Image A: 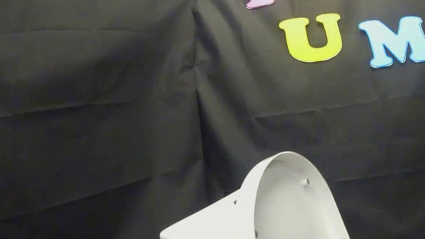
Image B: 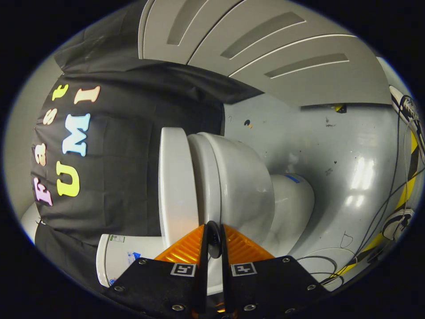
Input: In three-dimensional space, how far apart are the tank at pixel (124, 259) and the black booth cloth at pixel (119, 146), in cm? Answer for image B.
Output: Somewhere around 85.0 centimeters.
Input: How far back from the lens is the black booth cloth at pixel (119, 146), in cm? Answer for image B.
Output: Around 88.4 centimeters.
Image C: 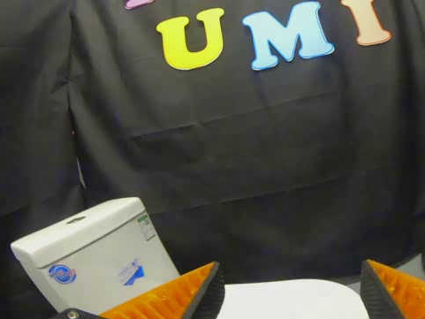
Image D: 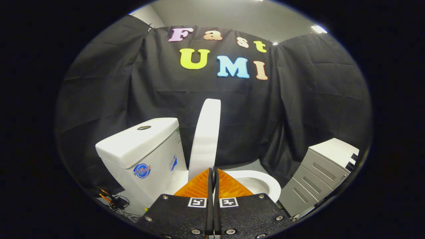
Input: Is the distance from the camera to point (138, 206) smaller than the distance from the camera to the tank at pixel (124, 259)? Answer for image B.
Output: No
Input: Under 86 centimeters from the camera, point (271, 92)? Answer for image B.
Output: Yes
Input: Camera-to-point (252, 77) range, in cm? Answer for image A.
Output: Close to 117.4 centimeters.
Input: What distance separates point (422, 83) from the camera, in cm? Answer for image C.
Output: Its depth is about 93.4 centimeters.
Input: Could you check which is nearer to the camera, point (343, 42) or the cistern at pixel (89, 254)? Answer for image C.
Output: the cistern at pixel (89, 254)
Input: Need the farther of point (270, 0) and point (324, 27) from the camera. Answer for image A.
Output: Point (270, 0), I'd say.
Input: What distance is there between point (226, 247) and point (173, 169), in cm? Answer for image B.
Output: Just about 9.9 centimeters.
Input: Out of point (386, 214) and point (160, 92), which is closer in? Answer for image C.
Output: Point (386, 214) is nearer.
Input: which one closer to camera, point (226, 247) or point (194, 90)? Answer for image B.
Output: Point (226, 247), I think.
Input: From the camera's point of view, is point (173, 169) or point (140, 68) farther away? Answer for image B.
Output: Looks like point (140, 68).
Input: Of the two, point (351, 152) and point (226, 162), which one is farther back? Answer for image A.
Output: Point (226, 162) is the more distant one.
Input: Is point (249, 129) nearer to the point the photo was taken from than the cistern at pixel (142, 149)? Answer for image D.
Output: No
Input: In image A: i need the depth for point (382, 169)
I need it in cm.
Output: The camera is 79.9 centimeters from point (382, 169).
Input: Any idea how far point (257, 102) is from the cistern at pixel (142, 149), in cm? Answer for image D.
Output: roughly 119.7 centimeters
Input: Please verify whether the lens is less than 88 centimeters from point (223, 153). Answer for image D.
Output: No
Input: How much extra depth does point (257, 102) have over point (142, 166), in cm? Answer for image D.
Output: It's 99.1 centimeters deeper.
